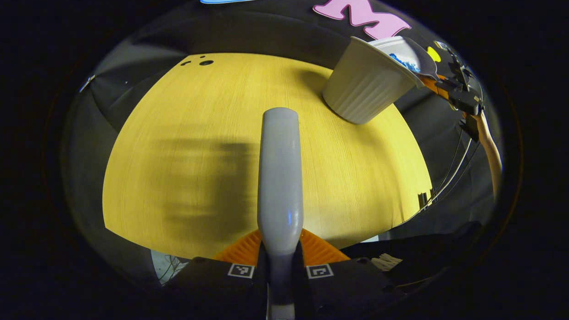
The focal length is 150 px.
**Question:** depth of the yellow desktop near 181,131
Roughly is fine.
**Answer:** About 233 mm

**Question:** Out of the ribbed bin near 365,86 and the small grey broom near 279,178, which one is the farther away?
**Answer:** The ribbed bin

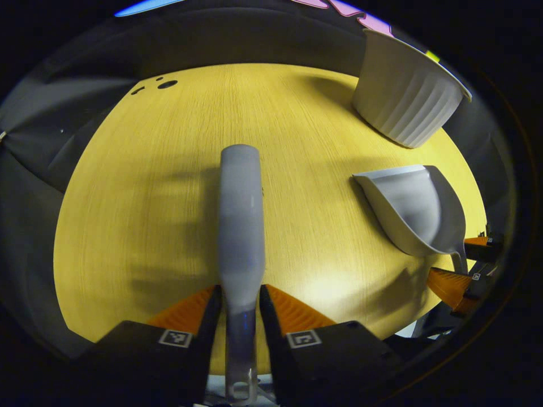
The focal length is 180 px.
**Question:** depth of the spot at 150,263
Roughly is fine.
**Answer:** About 145 mm

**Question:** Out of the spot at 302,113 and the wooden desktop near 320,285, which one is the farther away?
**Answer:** The spot at 302,113

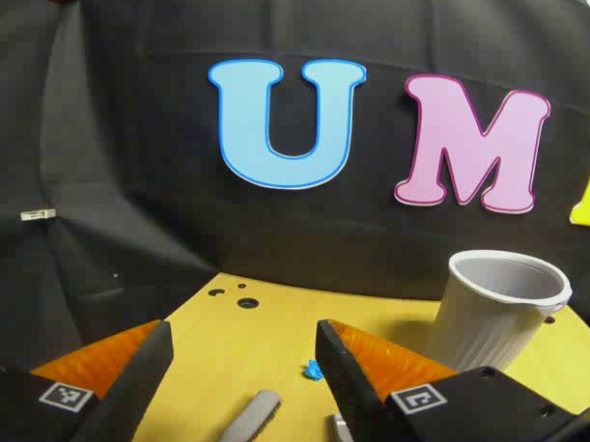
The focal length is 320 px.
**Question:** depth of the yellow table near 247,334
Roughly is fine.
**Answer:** About 613 mm

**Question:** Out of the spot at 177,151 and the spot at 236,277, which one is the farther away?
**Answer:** The spot at 236,277

